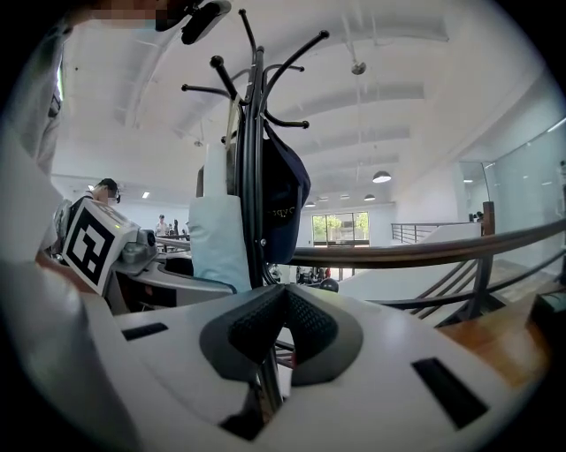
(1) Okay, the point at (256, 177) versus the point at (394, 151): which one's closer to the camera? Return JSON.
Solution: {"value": "point at (256, 177)"}
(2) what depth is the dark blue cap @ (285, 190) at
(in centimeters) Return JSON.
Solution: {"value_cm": 24.9}
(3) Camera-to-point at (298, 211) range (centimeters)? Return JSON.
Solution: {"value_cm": 25.3}
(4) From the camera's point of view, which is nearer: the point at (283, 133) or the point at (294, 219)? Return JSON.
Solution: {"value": "point at (294, 219)"}
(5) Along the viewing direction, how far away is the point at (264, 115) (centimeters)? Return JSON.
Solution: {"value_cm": 24.0}
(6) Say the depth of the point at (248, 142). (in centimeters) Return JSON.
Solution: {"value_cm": 22.2}
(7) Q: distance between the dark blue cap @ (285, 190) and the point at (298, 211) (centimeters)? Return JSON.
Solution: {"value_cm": 4.8}
